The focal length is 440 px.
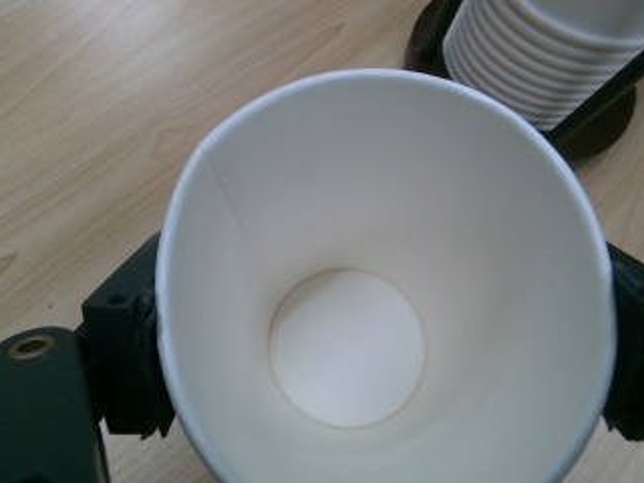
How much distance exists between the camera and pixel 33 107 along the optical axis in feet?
0.607

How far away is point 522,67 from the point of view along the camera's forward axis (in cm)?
16.0

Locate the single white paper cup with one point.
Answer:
[381, 302]

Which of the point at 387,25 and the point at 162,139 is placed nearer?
the point at 162,139

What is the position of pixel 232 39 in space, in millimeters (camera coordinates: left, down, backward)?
(42, -96, -206)

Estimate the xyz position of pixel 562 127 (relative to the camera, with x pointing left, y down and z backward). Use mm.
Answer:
(-93, -44, -167)

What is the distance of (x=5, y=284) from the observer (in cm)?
15.8

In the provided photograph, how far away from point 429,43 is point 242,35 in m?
0.088

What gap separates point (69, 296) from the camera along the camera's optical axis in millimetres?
158

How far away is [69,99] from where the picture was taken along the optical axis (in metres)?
0.188

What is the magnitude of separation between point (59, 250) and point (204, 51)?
0.357ft

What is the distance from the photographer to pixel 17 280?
0.521 feet

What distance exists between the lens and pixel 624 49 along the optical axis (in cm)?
14.4

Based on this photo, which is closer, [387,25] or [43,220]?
[43,220]

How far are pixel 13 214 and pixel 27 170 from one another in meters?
0.020

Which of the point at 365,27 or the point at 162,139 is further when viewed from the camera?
the point at 365,27

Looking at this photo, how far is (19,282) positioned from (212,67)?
120 mm

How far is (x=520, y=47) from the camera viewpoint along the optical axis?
15.5cm
